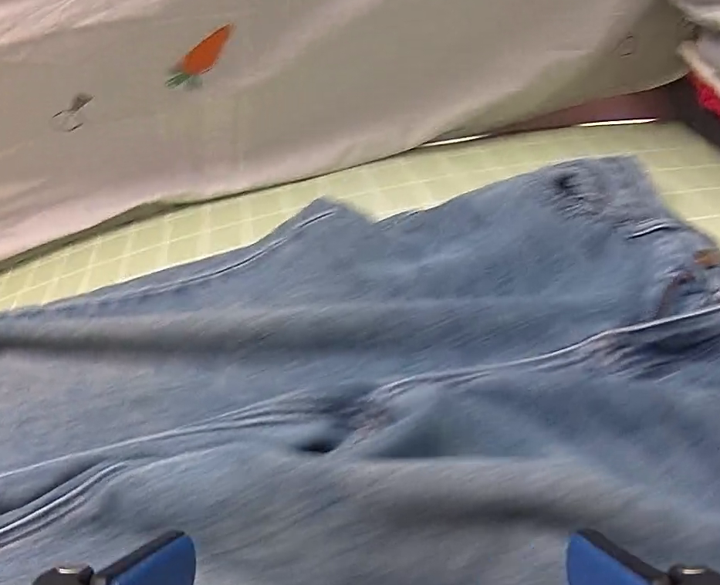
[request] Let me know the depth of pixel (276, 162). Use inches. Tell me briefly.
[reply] 21.3 in.
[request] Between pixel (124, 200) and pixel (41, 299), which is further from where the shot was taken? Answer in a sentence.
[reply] Pixel (124, 200) is deeper.
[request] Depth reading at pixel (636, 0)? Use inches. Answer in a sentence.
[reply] That's 19.2 in.
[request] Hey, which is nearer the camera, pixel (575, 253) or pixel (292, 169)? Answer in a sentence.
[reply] It looks like pixel (575, 253) is nearer.
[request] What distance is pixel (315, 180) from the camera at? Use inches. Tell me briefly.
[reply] 21.5 in, roughly.
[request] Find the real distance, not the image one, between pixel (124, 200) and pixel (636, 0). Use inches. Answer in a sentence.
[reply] My estimate is 21.6 in.
